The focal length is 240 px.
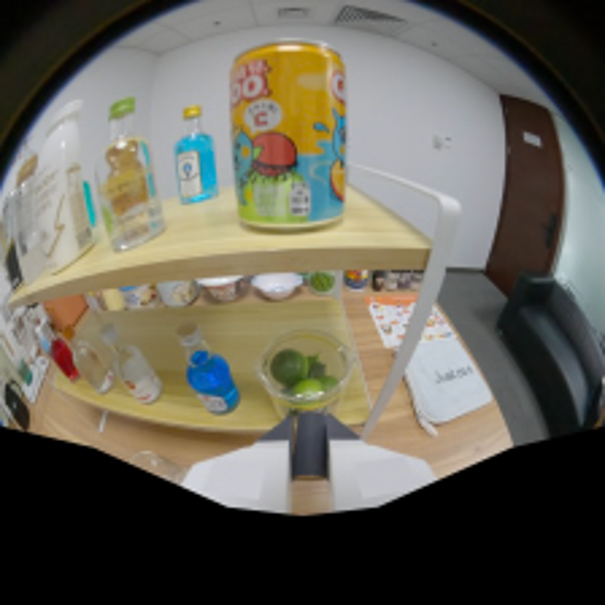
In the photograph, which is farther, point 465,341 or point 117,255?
point 465,341

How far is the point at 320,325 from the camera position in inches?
12.01

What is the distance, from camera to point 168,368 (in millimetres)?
244

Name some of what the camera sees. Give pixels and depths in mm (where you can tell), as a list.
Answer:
- brown door (525, 190)
- black chair (546, 344)
- white carton (55, 195)
- white bracket (433, 268): 94 mm
- clear plastic cup (309, 368)
- small blue bottle (212, 382): 174 mm

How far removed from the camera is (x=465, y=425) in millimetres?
308

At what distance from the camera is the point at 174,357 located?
0.258m

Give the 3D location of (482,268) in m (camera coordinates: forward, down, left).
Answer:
(2.254, -0.437, -2.208)

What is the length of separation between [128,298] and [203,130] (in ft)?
5.232

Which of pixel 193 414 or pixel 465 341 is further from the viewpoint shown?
pixel 465 341

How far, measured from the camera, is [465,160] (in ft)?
4.975

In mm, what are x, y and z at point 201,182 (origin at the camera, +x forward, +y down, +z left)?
(172, -106, 88)

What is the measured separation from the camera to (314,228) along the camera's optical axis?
10.7cm

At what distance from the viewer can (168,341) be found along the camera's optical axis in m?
0.280

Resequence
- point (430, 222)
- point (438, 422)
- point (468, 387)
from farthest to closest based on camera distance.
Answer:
1. point (430, 222)
2. point (468, 387)
3. point (438, 422)

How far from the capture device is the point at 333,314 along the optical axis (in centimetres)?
32.2

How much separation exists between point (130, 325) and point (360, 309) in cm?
50.6

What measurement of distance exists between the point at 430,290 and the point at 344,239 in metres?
0.048

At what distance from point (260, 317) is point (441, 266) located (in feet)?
0.852
